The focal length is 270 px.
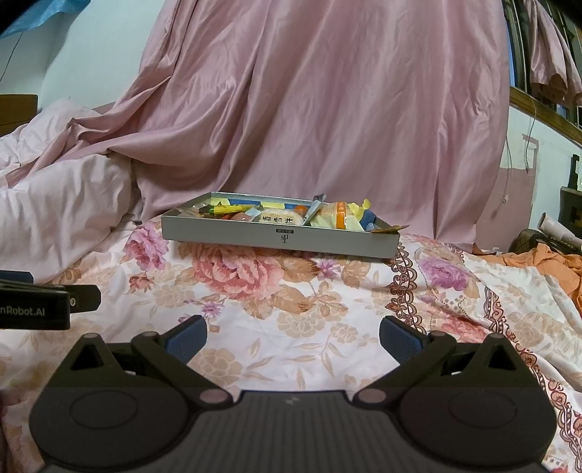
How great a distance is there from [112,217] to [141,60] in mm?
461

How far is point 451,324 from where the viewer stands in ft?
1.084

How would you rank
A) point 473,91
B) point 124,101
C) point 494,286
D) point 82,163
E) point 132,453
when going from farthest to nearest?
1. point 473,91
2. point 124,101
3. point 494,286
4. point 82,163
5. point 132,453

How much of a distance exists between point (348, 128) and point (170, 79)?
18.31 inches

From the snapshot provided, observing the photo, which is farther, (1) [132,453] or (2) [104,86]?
(2) [104,86]

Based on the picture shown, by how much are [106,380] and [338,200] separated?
68.0 centimetres

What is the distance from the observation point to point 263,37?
0.495 meters

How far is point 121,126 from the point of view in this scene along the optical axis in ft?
1.691

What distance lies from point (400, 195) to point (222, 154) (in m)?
0.479

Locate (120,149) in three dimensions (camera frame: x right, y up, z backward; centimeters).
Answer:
(-32.7, 19.5, -40.6)

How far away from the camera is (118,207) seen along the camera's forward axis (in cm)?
45.4

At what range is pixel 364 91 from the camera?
563 millimetres

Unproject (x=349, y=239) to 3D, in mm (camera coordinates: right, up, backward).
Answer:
(77, 19, -367)

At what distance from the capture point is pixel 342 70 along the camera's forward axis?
1.892ft

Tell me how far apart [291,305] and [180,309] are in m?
0.152

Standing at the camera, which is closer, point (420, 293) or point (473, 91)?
point (420, 293)

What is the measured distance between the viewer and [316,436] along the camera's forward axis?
0.044 meters

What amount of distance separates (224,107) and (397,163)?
0.461m

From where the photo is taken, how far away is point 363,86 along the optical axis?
0.560 metres

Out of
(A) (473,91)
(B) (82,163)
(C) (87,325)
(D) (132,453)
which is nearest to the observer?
(D) (132,453)

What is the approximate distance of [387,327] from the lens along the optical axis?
11.6 centimetres

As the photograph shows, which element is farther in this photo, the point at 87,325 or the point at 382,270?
the point at 382,270

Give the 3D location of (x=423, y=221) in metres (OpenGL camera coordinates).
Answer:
(0.381, 0.093, -0.718)
